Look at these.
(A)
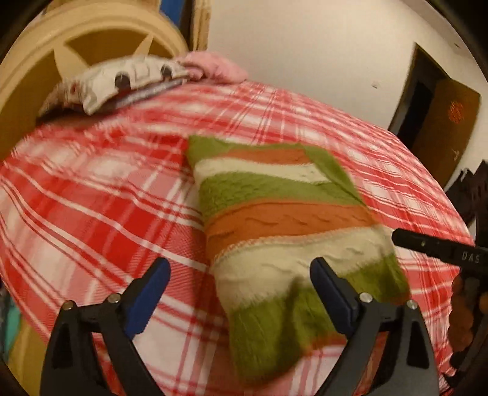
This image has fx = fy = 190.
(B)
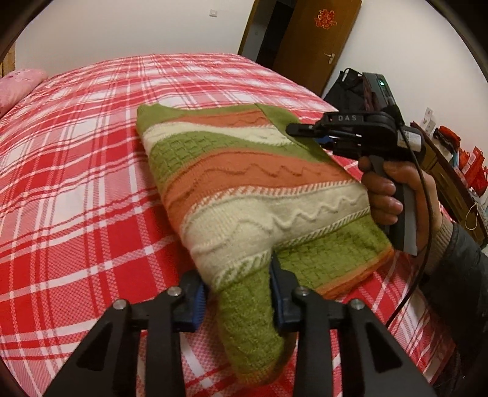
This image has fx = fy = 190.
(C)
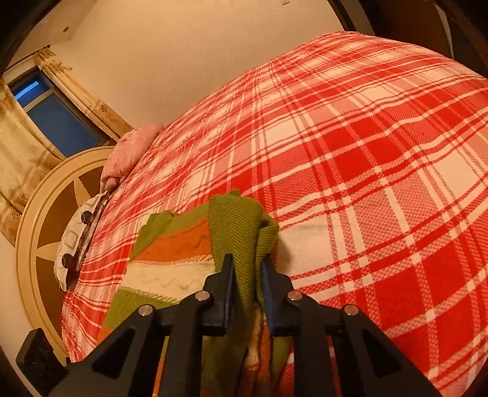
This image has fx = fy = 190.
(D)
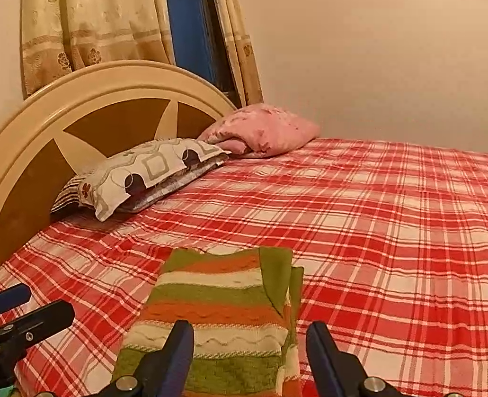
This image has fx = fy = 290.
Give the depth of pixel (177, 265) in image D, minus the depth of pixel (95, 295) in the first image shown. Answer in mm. 329
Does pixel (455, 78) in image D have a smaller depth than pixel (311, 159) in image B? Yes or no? no
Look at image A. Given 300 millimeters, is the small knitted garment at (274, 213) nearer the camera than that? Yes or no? yes
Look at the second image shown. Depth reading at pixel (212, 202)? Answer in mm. 104
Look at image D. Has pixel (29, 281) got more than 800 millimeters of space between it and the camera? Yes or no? no
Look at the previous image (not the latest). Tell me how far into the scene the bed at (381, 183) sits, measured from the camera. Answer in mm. 122
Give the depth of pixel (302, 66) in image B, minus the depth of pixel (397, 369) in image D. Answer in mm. 1561
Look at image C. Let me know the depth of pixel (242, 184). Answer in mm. 214
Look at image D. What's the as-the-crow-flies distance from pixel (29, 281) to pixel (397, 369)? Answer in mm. 765
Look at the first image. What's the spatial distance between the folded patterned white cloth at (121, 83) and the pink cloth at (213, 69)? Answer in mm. 608
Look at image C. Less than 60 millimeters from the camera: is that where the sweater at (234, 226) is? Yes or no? no
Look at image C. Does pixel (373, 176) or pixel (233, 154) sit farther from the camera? pixel (233, 154)
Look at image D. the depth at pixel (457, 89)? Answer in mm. 1560
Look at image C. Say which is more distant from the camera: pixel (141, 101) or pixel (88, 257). pixel (141, 101)
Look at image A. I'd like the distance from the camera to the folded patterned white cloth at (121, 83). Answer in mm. 350
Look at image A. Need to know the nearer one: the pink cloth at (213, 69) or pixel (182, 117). pixel (182, 117)
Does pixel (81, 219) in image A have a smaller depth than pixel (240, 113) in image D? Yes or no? yes
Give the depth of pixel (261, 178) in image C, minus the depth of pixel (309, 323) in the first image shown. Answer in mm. 107
